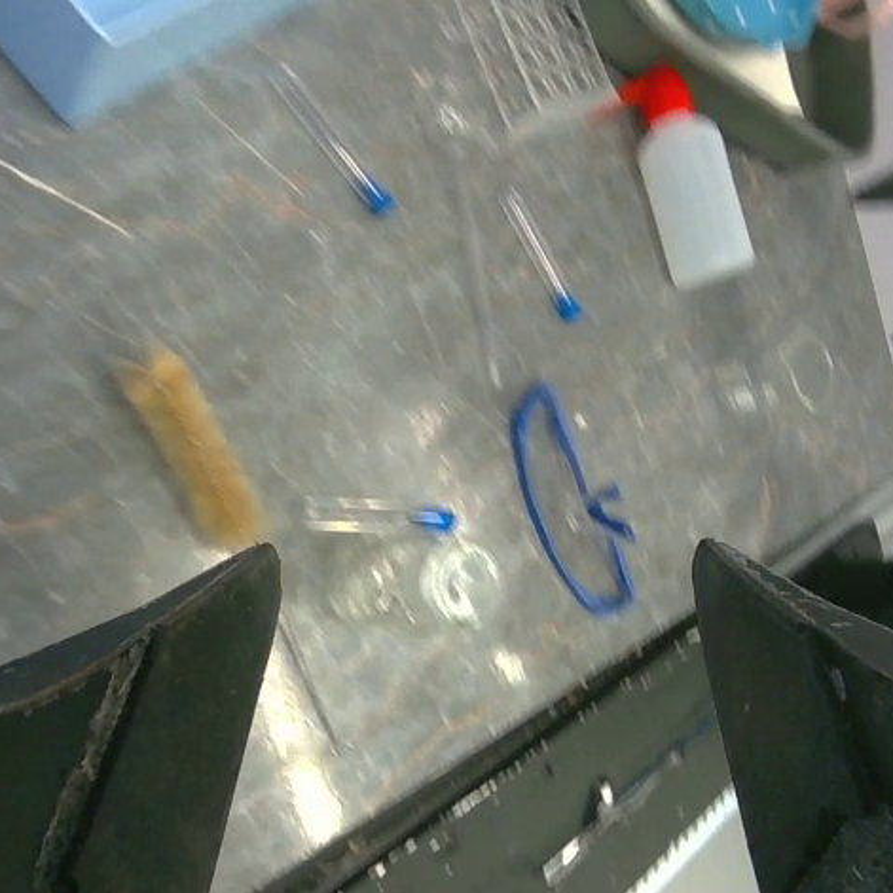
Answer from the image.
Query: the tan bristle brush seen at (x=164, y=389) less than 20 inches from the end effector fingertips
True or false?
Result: True.
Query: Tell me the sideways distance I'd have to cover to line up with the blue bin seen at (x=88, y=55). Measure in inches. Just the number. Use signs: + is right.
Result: -5.7
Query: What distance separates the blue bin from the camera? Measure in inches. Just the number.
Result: 10.5
